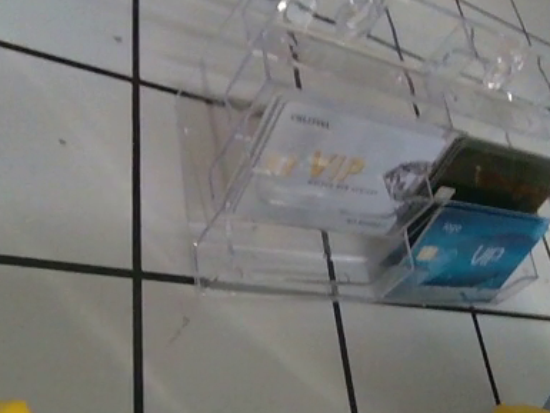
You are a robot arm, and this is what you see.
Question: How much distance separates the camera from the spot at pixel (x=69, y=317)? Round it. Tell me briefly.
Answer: Approximately 20cm.

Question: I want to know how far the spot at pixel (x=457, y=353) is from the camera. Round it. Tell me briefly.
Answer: Roughly 30cm from the viewpoint.

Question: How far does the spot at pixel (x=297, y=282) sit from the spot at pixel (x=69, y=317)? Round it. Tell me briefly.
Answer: roughly 11cm

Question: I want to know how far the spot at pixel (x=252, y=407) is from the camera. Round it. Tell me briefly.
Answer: Estimated at 22cm.

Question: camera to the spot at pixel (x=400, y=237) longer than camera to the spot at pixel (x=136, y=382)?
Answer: yes

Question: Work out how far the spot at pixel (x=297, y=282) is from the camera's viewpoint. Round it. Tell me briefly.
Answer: Approximately 26cm.

